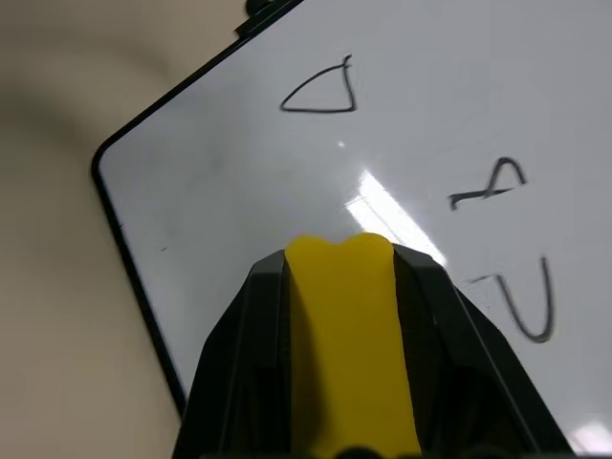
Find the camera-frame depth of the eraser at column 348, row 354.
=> 83 millimetres.
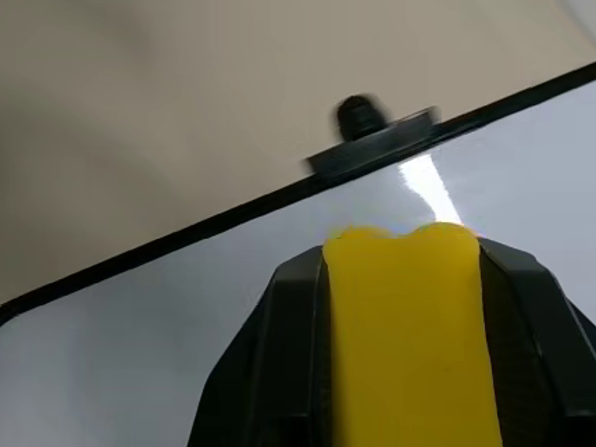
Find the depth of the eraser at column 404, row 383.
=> 84 millimetres.
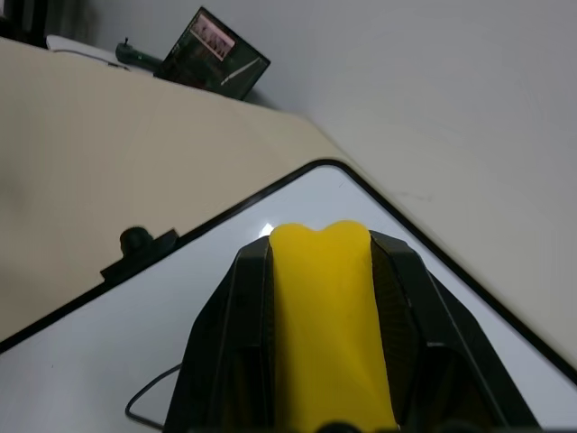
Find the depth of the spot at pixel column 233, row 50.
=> 823 millimetres.
